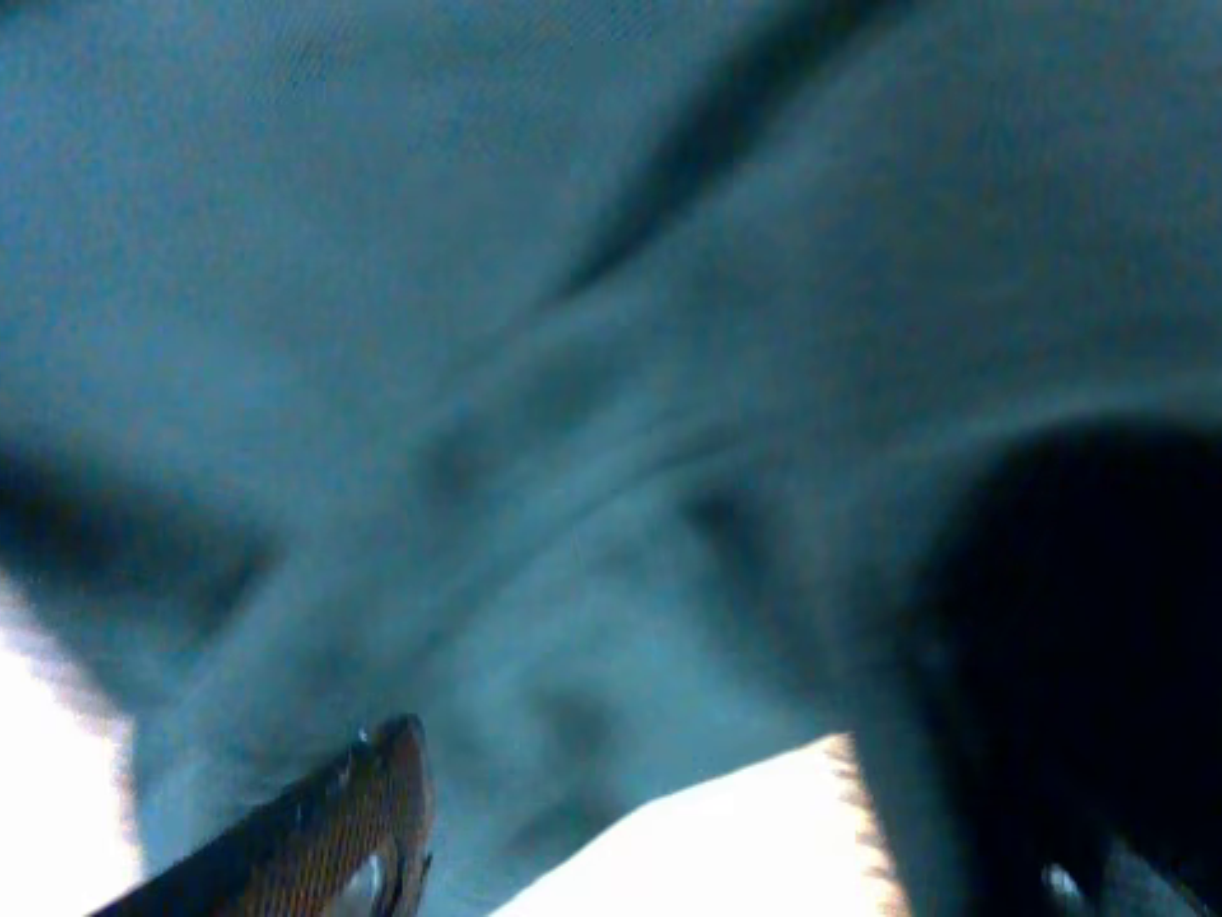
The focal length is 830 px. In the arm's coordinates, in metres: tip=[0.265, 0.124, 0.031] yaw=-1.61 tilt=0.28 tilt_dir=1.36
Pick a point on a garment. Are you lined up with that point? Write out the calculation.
Garment: pixel (505, 332)
Where the gripper would land: (798, 578)
Offset right in the picture ~ -0.048 m
Offset up in the picture ~ 0.037 m
Picture right, in the arm's axes = (cos(yaw), sin(yaw)) = (cos(-1.61), sin(-1.61)) = (-0.039, -0.999)
Picture up, in the arm's axes = (-sin(yaw), cos(yaw)) = (0.999, -0.039)
Move = offset right * picture right + offset up * picture up = -0.048 * (-0.039, -0.999) + 0.037 * (0.999, -0.039) = (0.039, 0.047) m
Target = tip + move = (0.265, 0.124) + (0.039, 0.047) = (0.304, 0.171) m
Distance to move = sqrt(0.039**2 + 0.047**2) = 0.061 m
Lined up (within 0.02 m)? 0.061 >= 0.02, so no
